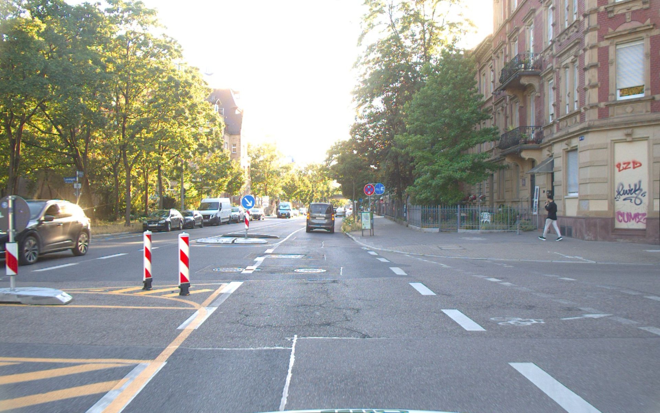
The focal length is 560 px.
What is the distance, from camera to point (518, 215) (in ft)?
94.0

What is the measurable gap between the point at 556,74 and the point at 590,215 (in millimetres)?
7165

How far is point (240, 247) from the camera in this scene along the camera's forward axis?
828 inches

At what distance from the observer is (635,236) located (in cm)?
2069

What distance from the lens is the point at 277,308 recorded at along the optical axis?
8.41m

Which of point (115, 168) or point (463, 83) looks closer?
point (463, 83)

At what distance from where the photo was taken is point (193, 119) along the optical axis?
1655 inches

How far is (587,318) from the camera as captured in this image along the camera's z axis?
25.3 feet

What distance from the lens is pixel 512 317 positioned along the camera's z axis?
7.88 meters

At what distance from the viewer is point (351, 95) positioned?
158 ft

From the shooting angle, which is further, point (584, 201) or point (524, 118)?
point (524, 118)

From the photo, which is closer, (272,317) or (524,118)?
(272,317)

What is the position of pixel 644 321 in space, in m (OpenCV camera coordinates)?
(4.16, 1.52, 7.46)

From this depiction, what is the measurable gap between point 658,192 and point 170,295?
18247 millimetres

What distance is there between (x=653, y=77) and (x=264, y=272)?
1633 centimetres

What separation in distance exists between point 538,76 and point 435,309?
76.6 ft

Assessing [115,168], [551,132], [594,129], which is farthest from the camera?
[115,168]

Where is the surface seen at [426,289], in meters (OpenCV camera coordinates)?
(1.69, 1.54, 10.32)

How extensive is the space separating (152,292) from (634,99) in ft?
61.7

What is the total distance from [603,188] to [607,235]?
178cm

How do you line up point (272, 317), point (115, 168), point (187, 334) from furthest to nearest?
point (115, 168) → point (272, 317) → point (187, 334)

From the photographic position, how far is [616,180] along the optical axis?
846 inches

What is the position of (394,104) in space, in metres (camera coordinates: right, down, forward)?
(4.86, -7.79, 45.83)
